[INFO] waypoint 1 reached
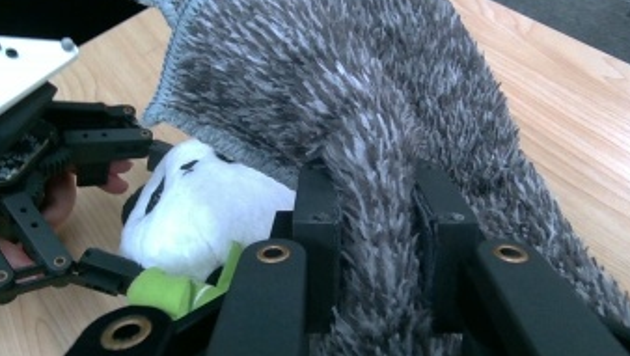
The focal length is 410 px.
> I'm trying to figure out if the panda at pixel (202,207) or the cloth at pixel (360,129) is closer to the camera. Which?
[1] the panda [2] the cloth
[2] the cloth
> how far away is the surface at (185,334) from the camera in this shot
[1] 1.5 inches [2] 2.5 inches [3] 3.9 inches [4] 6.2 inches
[2] 2.5 inches
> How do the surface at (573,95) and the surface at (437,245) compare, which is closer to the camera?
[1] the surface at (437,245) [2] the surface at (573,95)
[1] the surface at (437,245)
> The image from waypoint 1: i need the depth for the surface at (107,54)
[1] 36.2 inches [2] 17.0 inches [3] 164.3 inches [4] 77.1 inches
[2] 17.0 inches
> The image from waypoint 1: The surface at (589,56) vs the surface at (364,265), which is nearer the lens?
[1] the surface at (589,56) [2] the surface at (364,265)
[2] the surface at (364,265)
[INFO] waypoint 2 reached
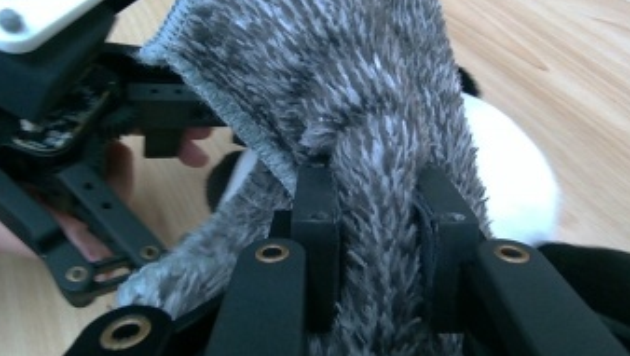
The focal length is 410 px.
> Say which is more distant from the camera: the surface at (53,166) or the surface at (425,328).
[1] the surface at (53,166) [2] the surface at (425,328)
[1] the surface at (53,166)
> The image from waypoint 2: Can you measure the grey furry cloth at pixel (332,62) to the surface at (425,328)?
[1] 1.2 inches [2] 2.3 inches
[2] 2.3 inches
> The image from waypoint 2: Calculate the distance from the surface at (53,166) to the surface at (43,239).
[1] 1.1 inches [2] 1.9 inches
[1] 1.1 inches
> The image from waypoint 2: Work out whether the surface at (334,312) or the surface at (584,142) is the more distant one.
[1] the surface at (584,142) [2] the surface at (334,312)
[1] the surface at (584,142)
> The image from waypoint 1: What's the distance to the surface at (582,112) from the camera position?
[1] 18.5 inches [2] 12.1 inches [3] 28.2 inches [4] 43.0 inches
[2] 12.1 inches
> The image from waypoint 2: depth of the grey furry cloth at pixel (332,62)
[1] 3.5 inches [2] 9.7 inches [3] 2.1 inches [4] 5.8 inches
[1] 3.5 inches
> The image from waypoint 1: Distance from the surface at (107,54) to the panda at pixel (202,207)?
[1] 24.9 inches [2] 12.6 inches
[2] 12.6 inches
